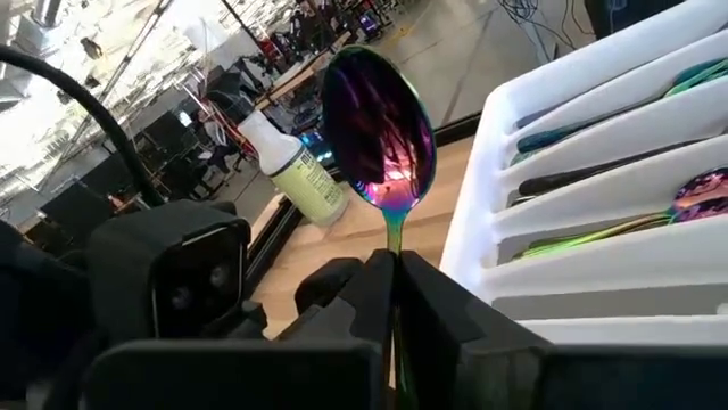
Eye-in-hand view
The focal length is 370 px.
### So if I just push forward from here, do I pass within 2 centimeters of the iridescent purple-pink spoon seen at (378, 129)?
no

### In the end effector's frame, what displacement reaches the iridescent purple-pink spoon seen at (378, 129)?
left: 0.6 centimeters, then up: 3.8 centimeters, then forward: 1.3 centimeters

